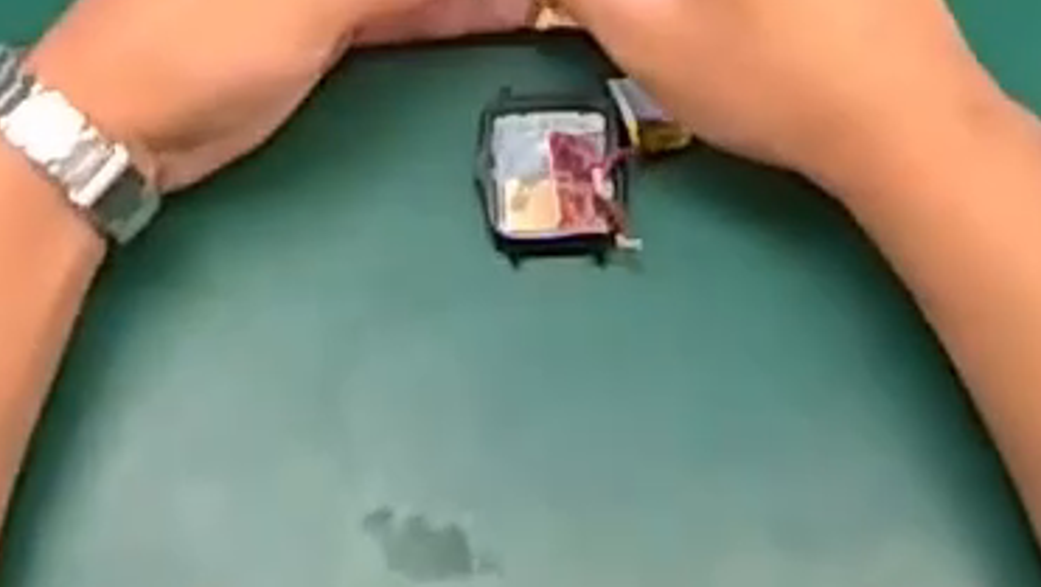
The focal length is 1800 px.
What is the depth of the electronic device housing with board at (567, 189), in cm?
48.3
